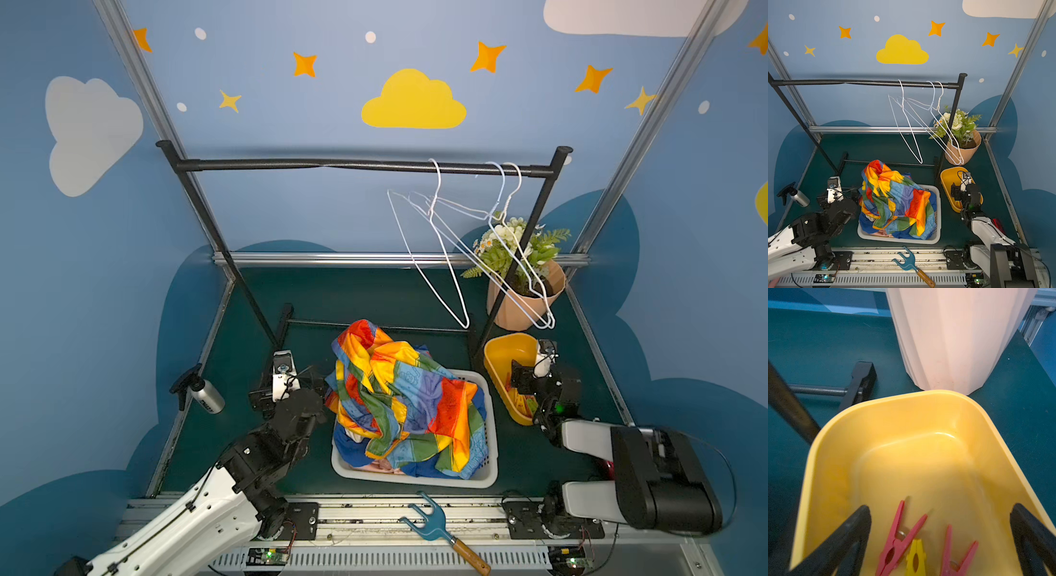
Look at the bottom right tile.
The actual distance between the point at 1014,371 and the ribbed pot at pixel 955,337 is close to 21.7 cm.
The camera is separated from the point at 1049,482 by 18.2 cm.
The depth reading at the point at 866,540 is 10.3 cm.
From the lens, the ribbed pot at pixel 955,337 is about 16.3 cm away.
